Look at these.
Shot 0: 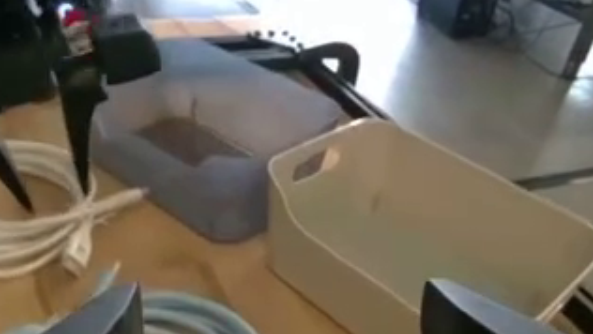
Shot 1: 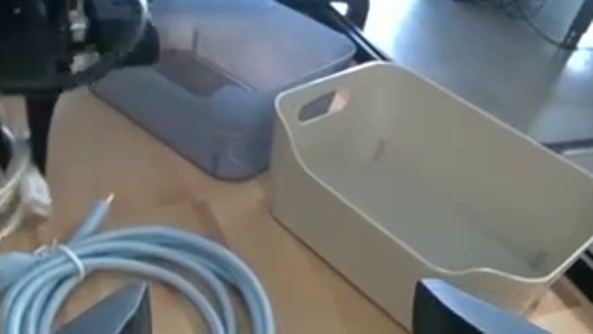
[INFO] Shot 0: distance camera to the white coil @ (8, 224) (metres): 0.41
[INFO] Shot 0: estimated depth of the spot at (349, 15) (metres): 3.60
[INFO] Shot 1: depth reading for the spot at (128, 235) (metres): 0.36
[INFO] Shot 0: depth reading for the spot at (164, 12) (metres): 3.22
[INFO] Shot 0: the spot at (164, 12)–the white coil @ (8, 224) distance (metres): 2.97
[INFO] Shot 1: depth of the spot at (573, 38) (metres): 3.23
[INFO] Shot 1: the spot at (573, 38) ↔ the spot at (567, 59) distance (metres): 0.18
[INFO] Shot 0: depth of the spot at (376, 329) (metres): 0.38
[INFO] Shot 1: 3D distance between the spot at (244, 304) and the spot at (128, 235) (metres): 0.08
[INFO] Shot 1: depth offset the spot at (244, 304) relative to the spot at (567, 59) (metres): -2.76
